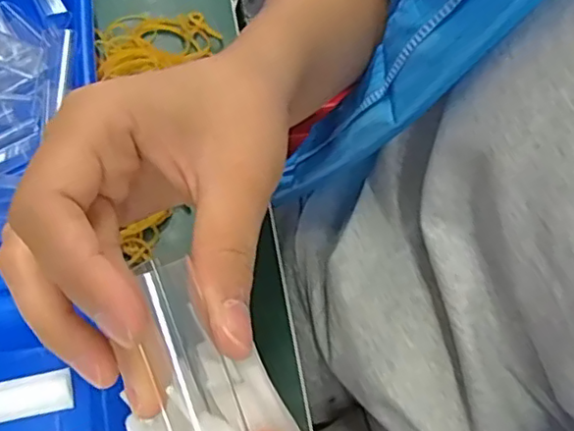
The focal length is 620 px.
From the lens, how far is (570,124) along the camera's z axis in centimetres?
24.6

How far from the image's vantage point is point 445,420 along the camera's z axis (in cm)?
37.7

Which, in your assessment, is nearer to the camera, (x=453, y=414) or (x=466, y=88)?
(x=466, y=88)

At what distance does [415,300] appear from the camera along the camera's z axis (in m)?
0.39

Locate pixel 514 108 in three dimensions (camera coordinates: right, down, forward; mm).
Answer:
(91, -44, 262)

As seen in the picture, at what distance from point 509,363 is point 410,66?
0.17m

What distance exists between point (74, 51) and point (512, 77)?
0.24 metres

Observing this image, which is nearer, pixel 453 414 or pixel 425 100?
pixel 425 100

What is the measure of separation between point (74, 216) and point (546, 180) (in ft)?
0.63

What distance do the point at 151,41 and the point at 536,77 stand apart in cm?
24.4

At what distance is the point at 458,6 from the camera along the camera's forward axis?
0.27 metres

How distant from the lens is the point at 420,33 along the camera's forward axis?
0.29 m

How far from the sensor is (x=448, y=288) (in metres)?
0.34

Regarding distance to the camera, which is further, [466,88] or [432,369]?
[432,369]

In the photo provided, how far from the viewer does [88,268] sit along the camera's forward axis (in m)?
0.15

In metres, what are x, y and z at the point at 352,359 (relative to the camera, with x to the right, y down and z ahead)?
(0.041, 0.092, 0.406)

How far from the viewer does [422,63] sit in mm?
292

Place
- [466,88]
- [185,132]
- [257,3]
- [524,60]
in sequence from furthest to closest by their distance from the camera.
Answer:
[257,3], [466,88], [524,60], [185,132]

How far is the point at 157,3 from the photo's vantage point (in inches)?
16.43

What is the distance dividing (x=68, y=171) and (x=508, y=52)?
191mm

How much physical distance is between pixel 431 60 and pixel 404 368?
0.622 feet

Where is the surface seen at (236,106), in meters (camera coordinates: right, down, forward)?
(-0.017, -0.036, 0.201)

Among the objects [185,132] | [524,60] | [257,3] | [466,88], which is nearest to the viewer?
[185,132]
